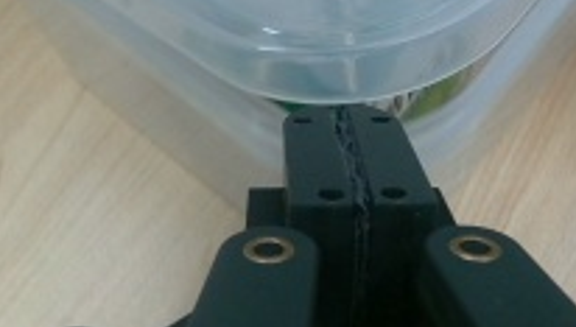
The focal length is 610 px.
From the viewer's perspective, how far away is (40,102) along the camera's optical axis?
255mm

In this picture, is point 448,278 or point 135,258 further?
point 135,258

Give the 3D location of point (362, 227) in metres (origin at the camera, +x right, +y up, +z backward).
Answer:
(0.011, -0.009, -0.088)

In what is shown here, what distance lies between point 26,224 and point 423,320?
0.189 metres

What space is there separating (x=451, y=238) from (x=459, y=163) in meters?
0.151

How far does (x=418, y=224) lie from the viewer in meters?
0.086

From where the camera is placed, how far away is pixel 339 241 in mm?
87

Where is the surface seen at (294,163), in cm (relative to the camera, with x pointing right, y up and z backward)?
(0.1, 0.0, -9.8)

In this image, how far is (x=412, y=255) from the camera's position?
3.44 inches

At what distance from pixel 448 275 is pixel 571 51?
0.204 metres

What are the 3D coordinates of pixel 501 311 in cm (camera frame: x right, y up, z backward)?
(2.3, -1.6, -6.5)

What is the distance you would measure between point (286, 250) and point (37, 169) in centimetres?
18.9

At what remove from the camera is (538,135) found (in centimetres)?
22.7

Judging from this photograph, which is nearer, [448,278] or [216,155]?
[448,278]

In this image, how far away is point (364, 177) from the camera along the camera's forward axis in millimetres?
95

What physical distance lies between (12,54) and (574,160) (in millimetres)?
236

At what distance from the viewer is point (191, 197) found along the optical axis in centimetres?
22.9

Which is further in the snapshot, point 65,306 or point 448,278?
point 65,306

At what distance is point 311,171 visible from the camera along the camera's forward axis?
95 mm

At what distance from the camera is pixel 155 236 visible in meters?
0.223

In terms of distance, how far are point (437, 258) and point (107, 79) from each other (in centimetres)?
18.7
